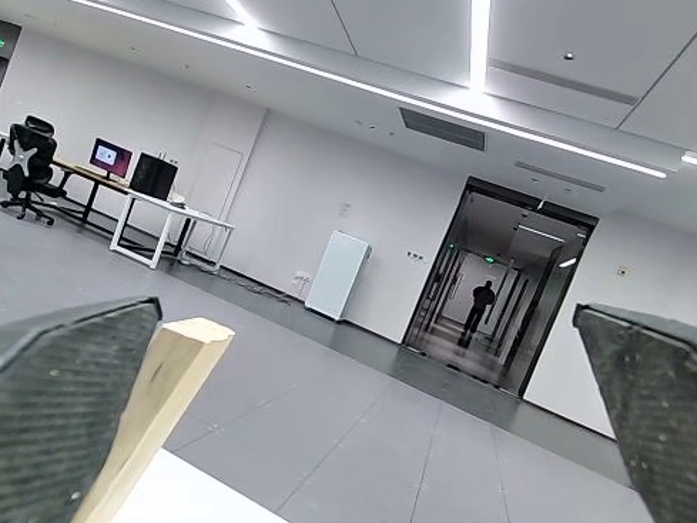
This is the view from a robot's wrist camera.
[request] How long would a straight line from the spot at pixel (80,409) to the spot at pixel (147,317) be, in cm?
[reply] It comes to 2.1 cm.
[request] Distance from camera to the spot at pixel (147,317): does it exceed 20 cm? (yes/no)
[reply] No.
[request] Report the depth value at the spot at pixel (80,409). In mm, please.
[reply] 69 mm.
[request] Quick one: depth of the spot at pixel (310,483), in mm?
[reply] The spot at pixel (310,483) sits about 1798 mm away.
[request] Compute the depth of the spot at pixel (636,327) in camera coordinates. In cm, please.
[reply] 7.0 cm from the camera.
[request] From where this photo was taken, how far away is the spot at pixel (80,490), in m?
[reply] About 0.069 m from the camera.
